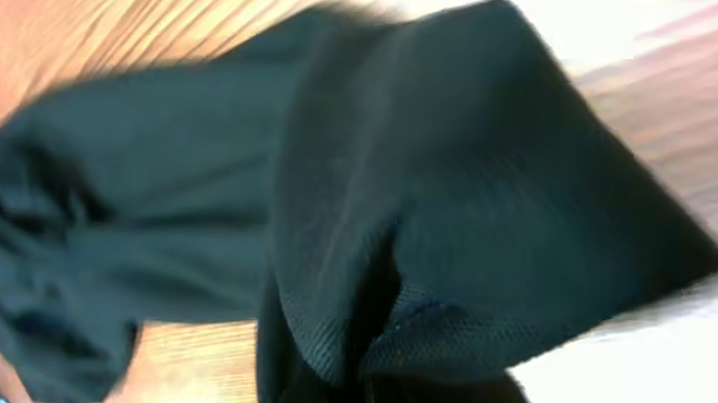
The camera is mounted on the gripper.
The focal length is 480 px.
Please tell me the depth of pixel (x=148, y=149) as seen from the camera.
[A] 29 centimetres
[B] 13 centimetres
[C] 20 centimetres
A
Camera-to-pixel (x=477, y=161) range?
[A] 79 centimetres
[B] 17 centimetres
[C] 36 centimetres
B
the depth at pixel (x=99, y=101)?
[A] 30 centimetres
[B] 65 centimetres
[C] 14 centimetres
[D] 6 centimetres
A
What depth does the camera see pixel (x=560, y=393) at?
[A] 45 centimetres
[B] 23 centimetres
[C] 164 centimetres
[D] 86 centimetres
B
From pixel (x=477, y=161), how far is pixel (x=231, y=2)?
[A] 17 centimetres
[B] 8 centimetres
A
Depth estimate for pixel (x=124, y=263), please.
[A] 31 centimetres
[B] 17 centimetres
A
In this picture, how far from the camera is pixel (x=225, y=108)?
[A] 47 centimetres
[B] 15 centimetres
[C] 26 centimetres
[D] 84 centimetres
C
